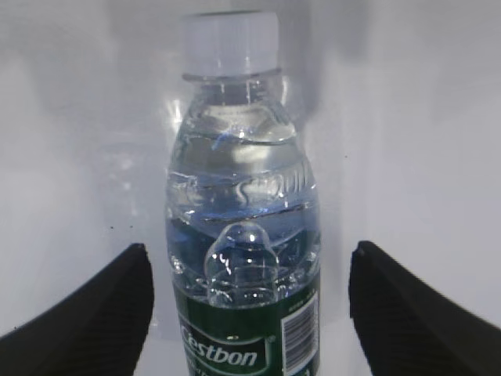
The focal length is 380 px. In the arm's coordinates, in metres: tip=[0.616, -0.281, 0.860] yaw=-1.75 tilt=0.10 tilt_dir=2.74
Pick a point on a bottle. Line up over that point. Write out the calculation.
Bottle: at (243, 215)
Spot straight below the gripper: (248, 238)
Error right in the picture ≈ -0.002 m
Error up in the picture ≈ 0.006 m
Picture right, in the arm's axes = (cos(yaw), sin(yaw)) = (cos(-1.75), sin(-1.75)) = (-0.178, -0.984)
Picture up, in the arm's axes = (-sin(yaw), cos(yaw)) = (0.984, -0.178)
Move = error right × picture right + error up × picture up = -0.002 × (-0.178, -0.984) + 0.006 × (0.984, -0.178) = (0.006, 0.001) m
Target = tip + move = (0.616, -0.281) + (0.006, 0.001) = (0.622, -0.280) m
Distance to move = √(0.006² + 0.001²) = 0.006 m
Lined up before moving (within 0.02 m)? 0.006 < 0.02, so yes
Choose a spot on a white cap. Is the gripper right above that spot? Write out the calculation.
White cap: at (236, 43)
Spot straight below the gripper: (248, 238)
Error right in the picture ≈ -0.006 m
Error up in the picture ≈ 0.050 m
Picture right, in the arm's axes = (cos(yaw), sin(yaw)) = (cos(-1.75), sin(-1.75)) = (-0.178, -0.984)
Picture up, in the arm's axes = (-sin(yaw), cos(yaw)) = (0.984, -0.178)
Move = error right × picture right + error up × picture up = -0.006 × (-0.178, -0.984) + 0.050 × (0.984, -0.178) = (0.050, -0.003) m
Target = tip + move = (0.616, -0.281) + (0.050, -0.003) = (0.666, -0.284) m
Distance to move = √(0.050² + (-0.003)²) = 0.050 m
Lined up (within 0.02 m)? 0.050 ≥ 0.02, so no
